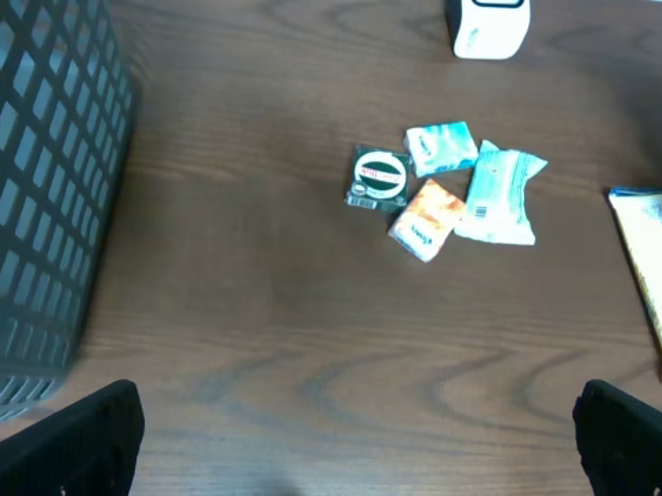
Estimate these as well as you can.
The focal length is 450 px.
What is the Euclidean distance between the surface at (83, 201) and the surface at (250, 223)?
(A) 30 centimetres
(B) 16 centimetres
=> (B) 16 centimetres
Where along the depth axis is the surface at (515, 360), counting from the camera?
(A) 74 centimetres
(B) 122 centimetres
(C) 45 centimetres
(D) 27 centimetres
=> (C) 45 centimetres
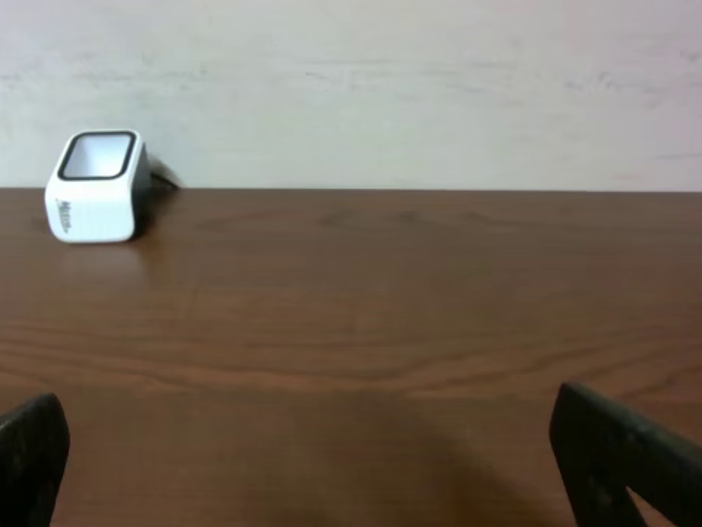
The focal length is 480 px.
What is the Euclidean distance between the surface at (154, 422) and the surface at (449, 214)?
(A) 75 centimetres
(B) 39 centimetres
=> (B) 39 centimetres
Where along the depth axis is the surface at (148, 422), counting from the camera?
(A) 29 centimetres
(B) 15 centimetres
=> (A) 29 centimetres
